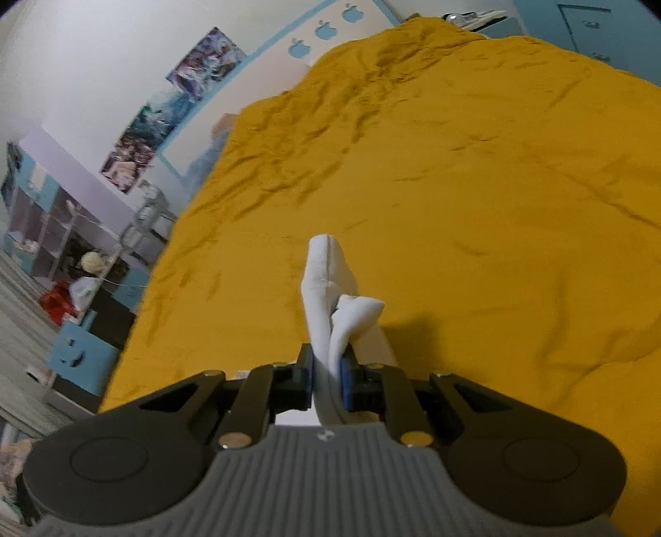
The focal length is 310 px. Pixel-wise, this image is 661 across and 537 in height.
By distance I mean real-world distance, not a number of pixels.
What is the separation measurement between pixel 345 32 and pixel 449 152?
4.369 feet

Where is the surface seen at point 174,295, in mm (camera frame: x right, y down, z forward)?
(-478, 51, 891)

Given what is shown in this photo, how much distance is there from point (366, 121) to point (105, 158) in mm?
1952

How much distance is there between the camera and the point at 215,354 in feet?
1.647

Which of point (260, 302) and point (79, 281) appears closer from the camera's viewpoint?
point (260, 302)

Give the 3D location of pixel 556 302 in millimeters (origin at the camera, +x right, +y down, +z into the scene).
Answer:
(175, 18, 187)

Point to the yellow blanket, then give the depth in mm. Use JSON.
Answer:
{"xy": [455, 207], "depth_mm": 325}

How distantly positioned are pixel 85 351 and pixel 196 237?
1.340m

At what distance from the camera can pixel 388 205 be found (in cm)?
41.5

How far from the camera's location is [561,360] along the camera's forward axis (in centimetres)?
16.2

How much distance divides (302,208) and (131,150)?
1767 millimetres

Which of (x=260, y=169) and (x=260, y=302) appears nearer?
(x=260, y=302)

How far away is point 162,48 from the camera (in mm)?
1212

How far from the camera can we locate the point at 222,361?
1.546ft

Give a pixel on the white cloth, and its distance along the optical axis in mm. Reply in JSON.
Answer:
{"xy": [326, 273], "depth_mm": 168}

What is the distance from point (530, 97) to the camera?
0.341m

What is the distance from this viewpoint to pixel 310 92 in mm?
1037

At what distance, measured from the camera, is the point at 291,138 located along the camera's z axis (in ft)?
3.508

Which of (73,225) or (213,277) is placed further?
(73,225)
